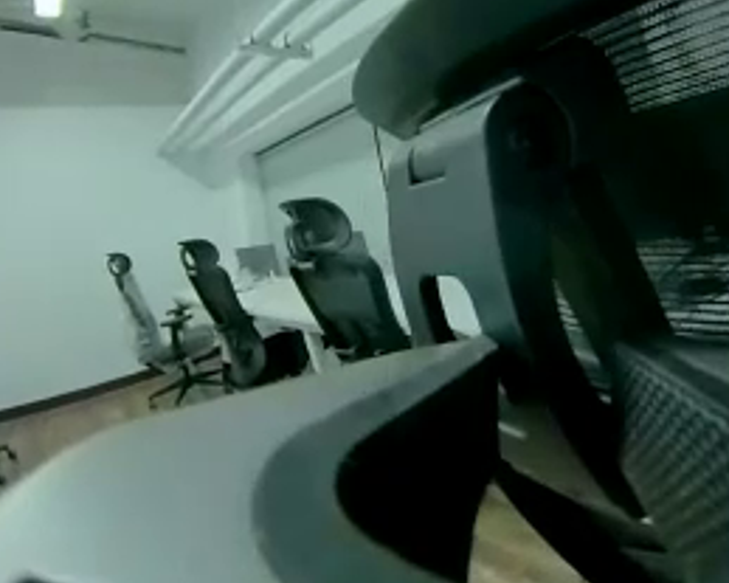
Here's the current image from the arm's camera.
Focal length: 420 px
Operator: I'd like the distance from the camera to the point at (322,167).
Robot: 3.14 m
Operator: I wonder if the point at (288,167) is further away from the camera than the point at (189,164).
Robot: Nope
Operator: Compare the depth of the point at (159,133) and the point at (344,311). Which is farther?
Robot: The point at (159,133)
